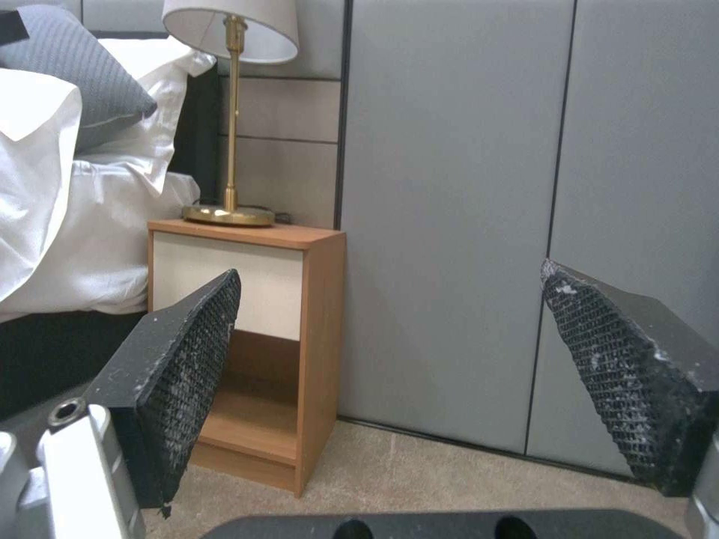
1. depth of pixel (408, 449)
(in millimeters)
about 1022 mm
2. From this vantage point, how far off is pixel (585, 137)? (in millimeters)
about 866 mm
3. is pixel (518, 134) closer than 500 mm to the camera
no
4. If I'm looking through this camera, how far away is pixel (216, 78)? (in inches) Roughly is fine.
about 40 in
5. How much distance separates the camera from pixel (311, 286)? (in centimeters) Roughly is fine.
about 78 cm
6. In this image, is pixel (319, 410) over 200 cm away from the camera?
no
